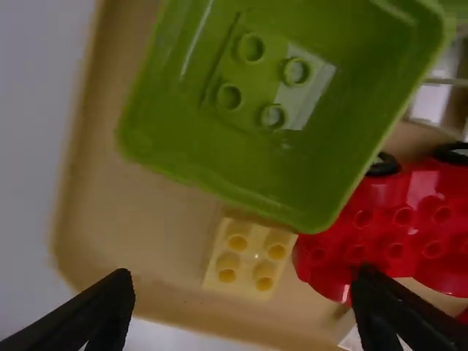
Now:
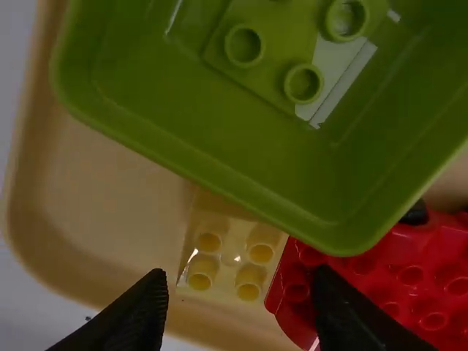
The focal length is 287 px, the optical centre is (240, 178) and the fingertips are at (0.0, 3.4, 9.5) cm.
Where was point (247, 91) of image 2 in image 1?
[236, 128]
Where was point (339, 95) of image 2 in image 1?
[301, 123]
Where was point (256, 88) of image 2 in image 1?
[241, 125]
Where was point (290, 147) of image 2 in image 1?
[271, 164]
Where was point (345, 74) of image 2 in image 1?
[303, 109]
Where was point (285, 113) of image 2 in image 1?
[265, 140]
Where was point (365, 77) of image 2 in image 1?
[318, 109]
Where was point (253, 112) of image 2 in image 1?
[241, 143]
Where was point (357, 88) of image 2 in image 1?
[313, 117]
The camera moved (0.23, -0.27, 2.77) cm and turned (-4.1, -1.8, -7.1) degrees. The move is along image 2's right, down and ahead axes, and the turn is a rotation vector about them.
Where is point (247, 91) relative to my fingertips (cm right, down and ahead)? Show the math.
Match in image 1: (236, 128)
Lens distortion: small
With the camera's turn undone = (236, 128) rotated by (4.1, 1.8, 7.1) degrees = (253, 107)
Parallax in y = 107 − 91 = 16 px
Pixels from centre = 107 − 178 = -71 px
Depth = (focal length × move down − pixels from centre × move ahead) / parallax = (287 × (-0.27) − (-71) × 2.77) / 16 = (-77.49 − (-196.67)) / 16 = 119.18 / 16 = 7.4 cm
Right of the camera = (x − centre x) × depth / focal length = (247 − 240) × 7.4 / 287 = 0.2 cm
Down from the camera = (y − centre y) × depth / focal length = (91 − 178) × 7.4 / 287 = -2.2 cm
Offset = (right, down, depth) − fingertips = (0.2, -2.2, 7.4) − (0.0, 3.4, 9.5) = (0.2, -5.6, -2.1) cm
Is that point where the fingertips would close? no
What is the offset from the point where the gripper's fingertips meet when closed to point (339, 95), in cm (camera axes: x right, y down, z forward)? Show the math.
Match in image 1: (301, 123)
Lens distortion: small
With the camera's turn undone = (301, 123) rotated by (4.1, 1.8, 7.1) degrees = (319, 110)
Parallax in x = 319 − 339 = -20 px
Pixels from centre = 319 − 240 = 79 px
Depth = (focal length × move right − pixels from centre × move ahead) / parallax = (287 × 0.23 − 79 × 2.77) / (-20) = (66.01 − 218.83) / (-20) = -152.82 / (-20) = 7.6 cm
Right of the camera = (x − centre x) × depth / focal length = (339 − 240) × 7.6 / 287 = 2.6 cm
Down from the camera = (y − centre y) × depth / focal length = (95 − 178) × 7.6 / 287 = -2.2 cm
Offset = (right, down, depth) − fingertips = (2.6, -2.2, 7.6) − (0.0, 3.4, 9.5) = (2.6, -5.6, -1.9) cm
Is that point where the fingertips would close? no
